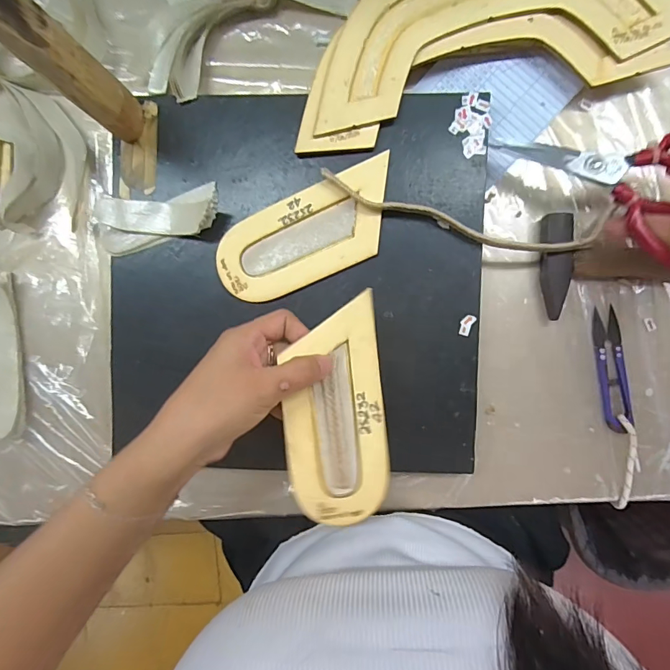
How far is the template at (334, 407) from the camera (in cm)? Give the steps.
Opposite edges: (326, 318), (347, 525)
Real size ≈ 14.5 cm
Size in the image = √((347 − 326)² + (525 − 318)²) = 208 px
Focal length ≈ 420 px
Distance from the camera = focal length × real size / size in the image = 420 × 14.5 / 208 = 29.3 cm
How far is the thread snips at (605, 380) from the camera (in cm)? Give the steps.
Opposite edges: (597, 309), (616, 433)
Real size ≈ 10.0 cm
Size in the image = √((616 − 597)² + (433 − 309)²) = 125 px
Distance from the camera = focal length × real size / size in the image = 420 × 10.0 / 125 = 33.6 cm
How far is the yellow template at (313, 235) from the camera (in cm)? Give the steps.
Opposite edges: (217, 275), (383, 196)
Real size ≈ 14.7 cm
Size in the image = √((383 − 217)² + (275 − 196)²) = 184 px
Distance from the camera = focal length × real size / size in the image = 420 × 14.7 / 184 = 33.6 cm
